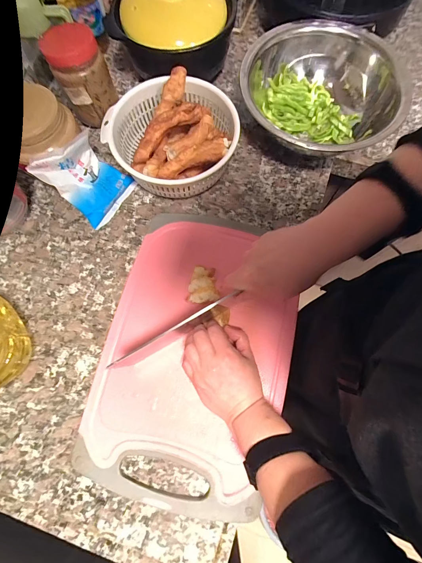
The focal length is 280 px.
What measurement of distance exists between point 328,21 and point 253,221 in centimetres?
38.9

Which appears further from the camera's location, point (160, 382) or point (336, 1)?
point (336, 1)

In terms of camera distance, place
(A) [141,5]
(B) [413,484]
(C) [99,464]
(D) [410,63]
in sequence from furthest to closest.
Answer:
1. (D) [410,63]
2. (A) [141,5]
3. (C) [99,464]
4. (B) [413,484]

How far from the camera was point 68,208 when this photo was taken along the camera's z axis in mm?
506

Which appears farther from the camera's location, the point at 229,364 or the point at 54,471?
the point at 54,471

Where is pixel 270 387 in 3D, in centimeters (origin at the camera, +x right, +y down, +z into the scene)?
(8.6, 15.2, 40.6)

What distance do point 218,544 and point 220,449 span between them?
0.11 meters

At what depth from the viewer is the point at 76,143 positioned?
1.456 ft

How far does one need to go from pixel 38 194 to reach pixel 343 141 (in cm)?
57.4

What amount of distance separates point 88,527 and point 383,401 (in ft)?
1.36

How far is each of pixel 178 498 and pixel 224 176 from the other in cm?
50.8

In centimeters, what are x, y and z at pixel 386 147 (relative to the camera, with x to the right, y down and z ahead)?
(33.4, -25.5, 53.5)

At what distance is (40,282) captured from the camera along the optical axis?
1.534 ft

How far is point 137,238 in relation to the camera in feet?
1.60

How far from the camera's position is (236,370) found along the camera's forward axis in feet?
1.13

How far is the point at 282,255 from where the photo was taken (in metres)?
0.29

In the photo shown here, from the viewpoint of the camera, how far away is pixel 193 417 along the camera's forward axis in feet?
1.30

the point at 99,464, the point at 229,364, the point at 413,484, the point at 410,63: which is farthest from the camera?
the point at 410,63

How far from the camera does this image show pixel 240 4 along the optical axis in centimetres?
59.0

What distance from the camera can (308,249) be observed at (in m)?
0.28

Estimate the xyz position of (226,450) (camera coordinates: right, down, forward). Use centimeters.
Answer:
(2.1, 23.0, 38.4)

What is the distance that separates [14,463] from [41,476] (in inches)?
1.69
